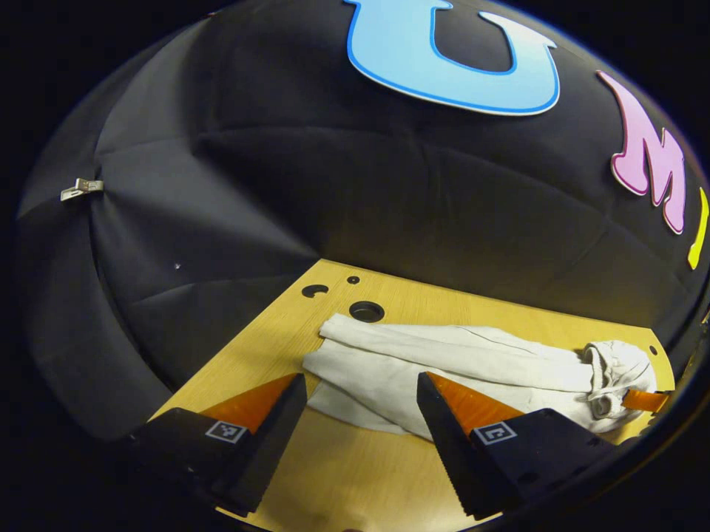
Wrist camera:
The range from the camera to the spot at (x=336, y=416) is 18.2 centimetres.
The camera sees the spot at (x=265, y=434) at a depth of 6.9 centimetres.
The segment joining the spot at (x=165, y=239) and the spot at (x=265, y=434) has a length of 45.2 centimetres.
